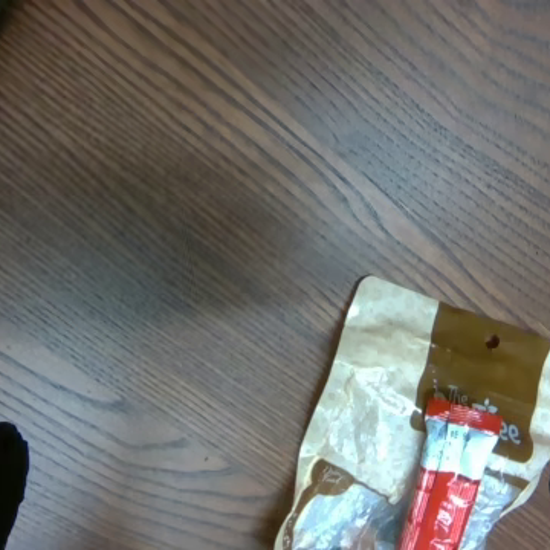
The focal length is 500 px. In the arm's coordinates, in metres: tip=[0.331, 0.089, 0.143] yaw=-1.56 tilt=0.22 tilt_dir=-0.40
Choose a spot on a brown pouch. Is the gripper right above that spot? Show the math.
Brown pouch: pixel (420, 349)
Spot straight below the gripper: (251, 268)
Error right in the picture ≈ 0.085 m
Error up in the picture ≈ -0.040 m
Picture right, in the arm's axes = (cos(yaw), sin(yaw)) = (cos(-1.56), sin(-1.56)) = (0.011, -1.000)
Picture up, in the arm's axes = (-sin(yaw), cos(yaw)) = (1.000, 0.011)
Move = error right × picture right + error up × picture up = 0.085 × (0.011, -1.000) + (-0.040) × (1.000, 0.011) = (-0.039, -0.085) m
Goal = tip + move = (0.331, 0.089) + (-0.039, -0.085) = (0.292, 0.004) m
Length of the move = √((-0.039)² + (-0.085)²) = 0.094 m
Lined up (within 0.02 m)? 0.094 ≥ 0.02, so no
